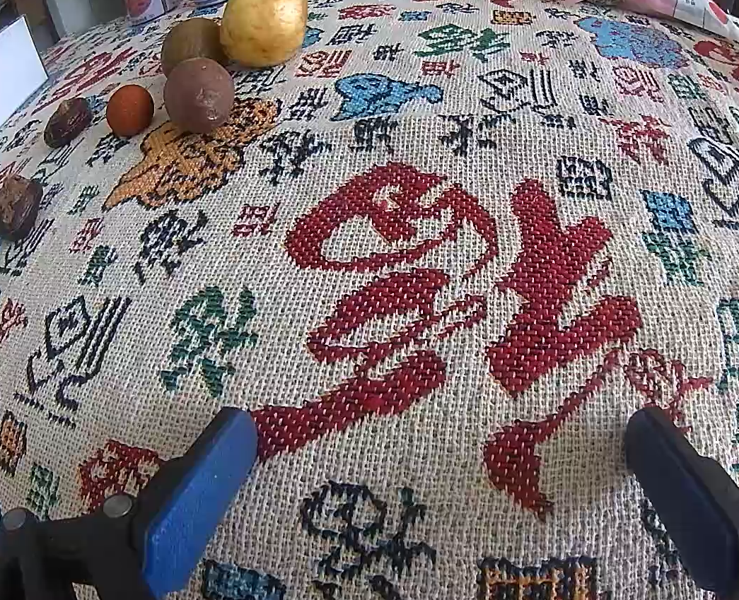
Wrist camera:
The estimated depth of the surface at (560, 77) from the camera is 20 cm.
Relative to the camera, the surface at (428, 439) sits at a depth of 11 cm.
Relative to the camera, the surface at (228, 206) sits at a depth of 17 cm.
